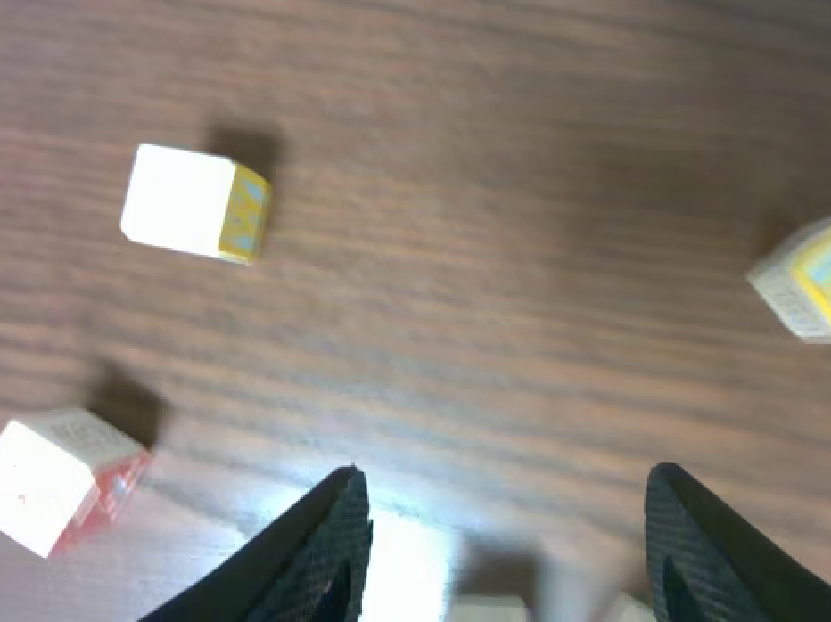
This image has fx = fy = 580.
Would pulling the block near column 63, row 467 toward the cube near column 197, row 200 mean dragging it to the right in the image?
yes
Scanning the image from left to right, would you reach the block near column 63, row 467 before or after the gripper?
before
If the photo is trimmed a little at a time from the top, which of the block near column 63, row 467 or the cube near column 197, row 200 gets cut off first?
the cube
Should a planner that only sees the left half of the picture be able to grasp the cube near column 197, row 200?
yes
